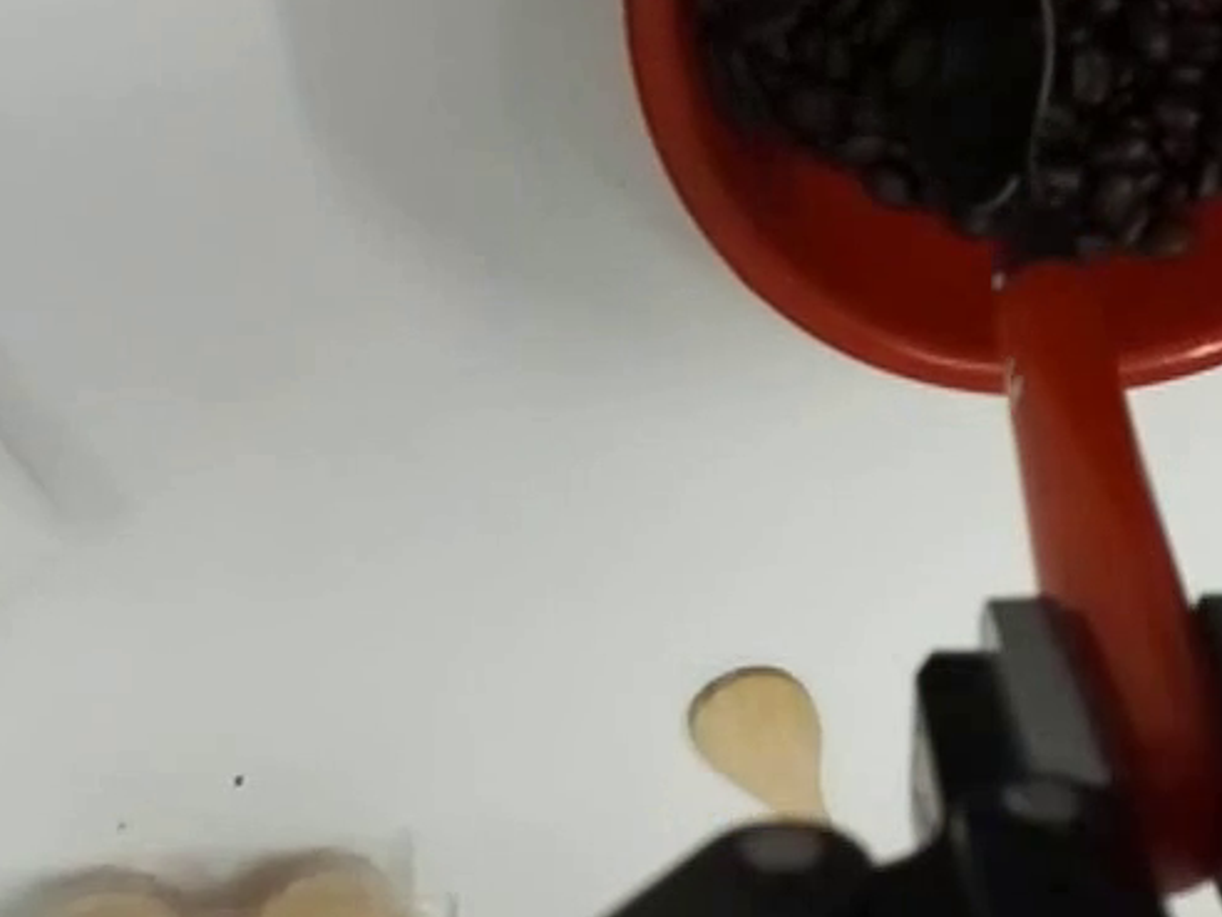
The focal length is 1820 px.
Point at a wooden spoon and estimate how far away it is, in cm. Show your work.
Pixel: (753, 721)
Opposite edges: (697, 749), (821, 742)
Size in pixels = √((821 - 697)² + (749 - 742)²) = 124 px
Actual size ≈ 2.9 cm
Depth = focal length · actual size / size in pixels = 1820 · 2.9 / 124 = 42.6 cm
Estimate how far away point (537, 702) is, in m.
0.410
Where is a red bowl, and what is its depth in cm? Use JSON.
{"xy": [853, 262], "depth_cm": 29.3}
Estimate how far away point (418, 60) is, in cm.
30.9
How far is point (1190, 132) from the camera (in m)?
0.315
